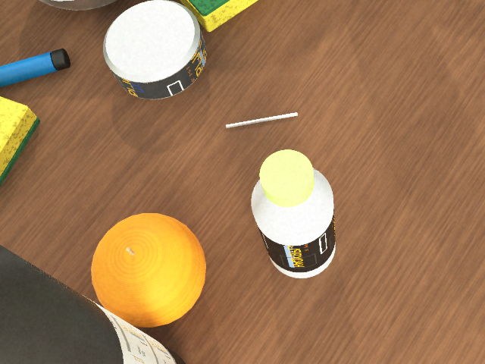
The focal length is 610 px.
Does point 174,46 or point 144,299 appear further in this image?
point 174,46

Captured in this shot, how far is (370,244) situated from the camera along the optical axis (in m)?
0.445

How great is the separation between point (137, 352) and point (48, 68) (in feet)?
1.064

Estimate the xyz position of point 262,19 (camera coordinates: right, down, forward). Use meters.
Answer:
(0.018, -0.145, 0.544)

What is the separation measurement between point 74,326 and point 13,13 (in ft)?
1.478

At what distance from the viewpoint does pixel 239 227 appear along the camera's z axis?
0.467 m

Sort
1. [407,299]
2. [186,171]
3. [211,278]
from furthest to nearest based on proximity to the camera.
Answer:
1. [186,171]
2. [211,278]
3. [407,299]

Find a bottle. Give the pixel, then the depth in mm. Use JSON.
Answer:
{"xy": [295, 214], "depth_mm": 351}

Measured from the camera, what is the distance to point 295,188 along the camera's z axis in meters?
0.334

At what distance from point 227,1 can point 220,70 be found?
0.061 meters

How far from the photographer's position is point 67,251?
48.1 centimetres

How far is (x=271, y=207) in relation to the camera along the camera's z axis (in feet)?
1.158

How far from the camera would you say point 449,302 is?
0.420m

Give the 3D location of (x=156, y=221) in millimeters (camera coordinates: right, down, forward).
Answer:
(-58, 26, 409)

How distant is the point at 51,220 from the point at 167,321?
15.0 centimetres

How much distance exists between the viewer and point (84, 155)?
0.515 metres

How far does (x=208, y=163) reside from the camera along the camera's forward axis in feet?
1.619

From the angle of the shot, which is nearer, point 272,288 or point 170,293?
point 170,293
